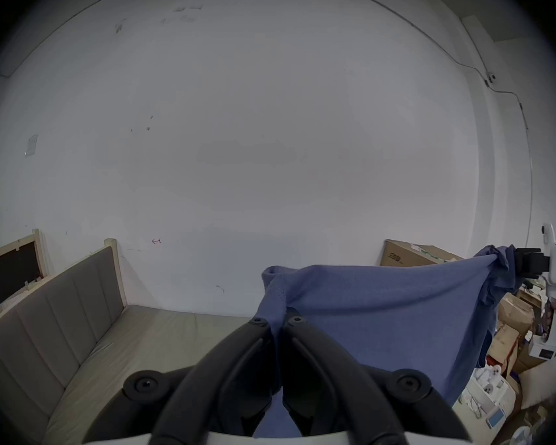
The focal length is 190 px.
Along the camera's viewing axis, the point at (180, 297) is 33.3 inches out.
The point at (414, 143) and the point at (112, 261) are 73.8 inches apart.
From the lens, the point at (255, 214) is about 33.3 inches away.
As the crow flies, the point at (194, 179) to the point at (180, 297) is 23.9 inches.
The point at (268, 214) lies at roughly 33.7 inches from the camera.
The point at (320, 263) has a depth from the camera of 37.4 inches.
